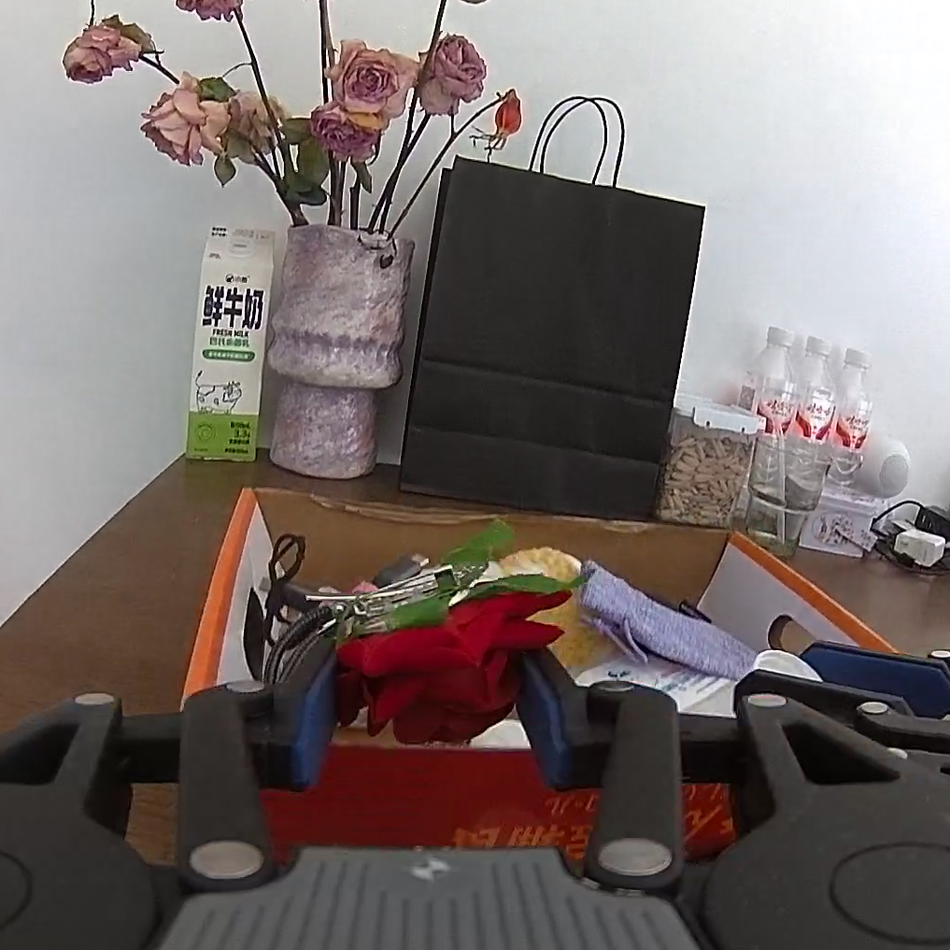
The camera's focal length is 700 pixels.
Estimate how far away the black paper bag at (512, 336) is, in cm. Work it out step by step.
Real size: about 25.3 cm
Edges: (420, 322), (678, 363)
Size in the image = sqrt((678 - 420)^2 + (363 - 322)^2) = 261 px
Distance from the camera = focal length * real size / size in the image = 700 * 25.3 / 261 = 67.9 cm
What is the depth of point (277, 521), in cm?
40.6
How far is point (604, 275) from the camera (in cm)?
63.5
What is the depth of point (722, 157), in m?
0.701
